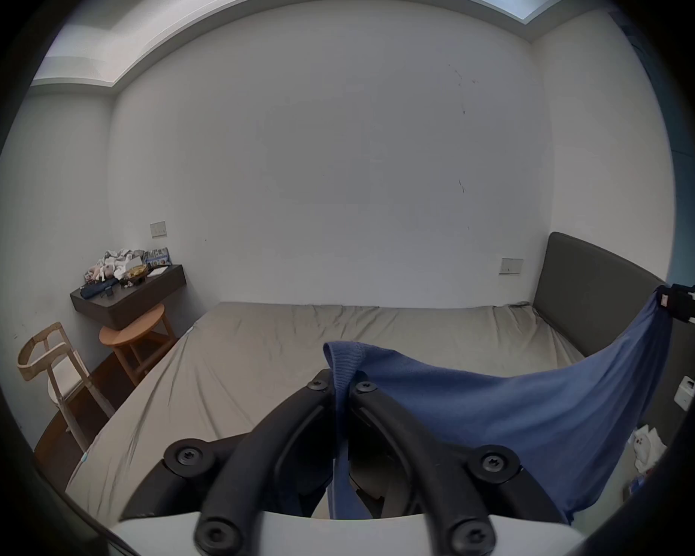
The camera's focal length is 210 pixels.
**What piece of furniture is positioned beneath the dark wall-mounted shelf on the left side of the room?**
A round-topped wooden stool is positioned beneath the shelf.

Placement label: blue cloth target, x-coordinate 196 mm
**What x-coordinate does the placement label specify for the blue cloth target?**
The label specifies an x-coordinate of 196 mm.

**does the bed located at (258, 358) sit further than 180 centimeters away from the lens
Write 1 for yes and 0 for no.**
0

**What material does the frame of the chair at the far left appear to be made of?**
The frame of the chair appears to be made of wood.

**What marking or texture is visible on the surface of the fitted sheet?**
The sheet shows creases and wrinkles across its surface.

